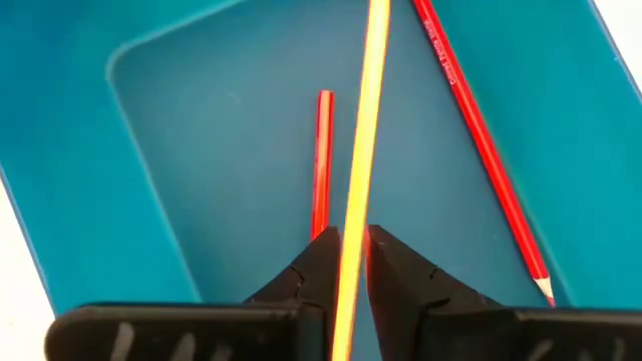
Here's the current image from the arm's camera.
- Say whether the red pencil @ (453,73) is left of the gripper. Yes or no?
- no
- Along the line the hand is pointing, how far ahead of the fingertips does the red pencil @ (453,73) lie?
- 7.0 centimetres
